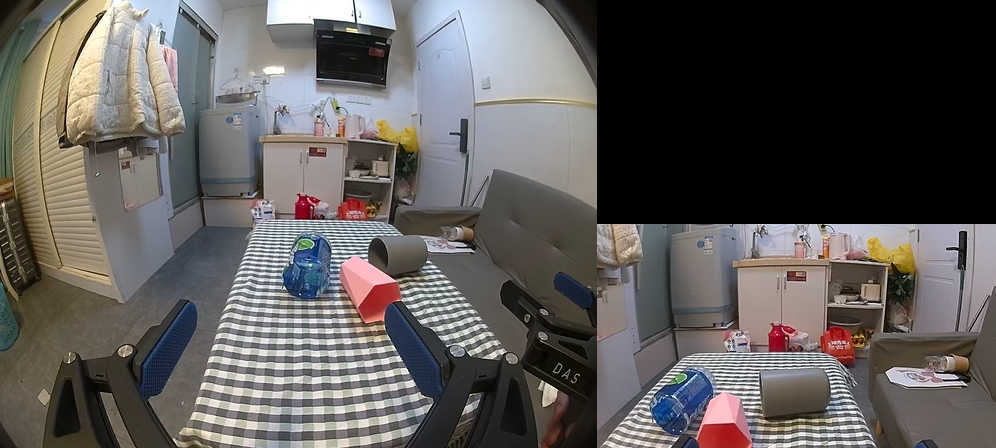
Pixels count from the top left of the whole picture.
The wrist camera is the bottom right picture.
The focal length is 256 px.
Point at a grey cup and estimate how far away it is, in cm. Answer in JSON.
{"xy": [794, 392], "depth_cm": 36.0}
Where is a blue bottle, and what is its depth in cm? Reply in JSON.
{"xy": [683, 398], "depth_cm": 31.9}
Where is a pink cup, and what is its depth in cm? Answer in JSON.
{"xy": [724, 433], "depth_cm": 26.4}
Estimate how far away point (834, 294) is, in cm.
203.4
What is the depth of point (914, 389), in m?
0.909
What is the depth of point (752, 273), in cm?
184.3
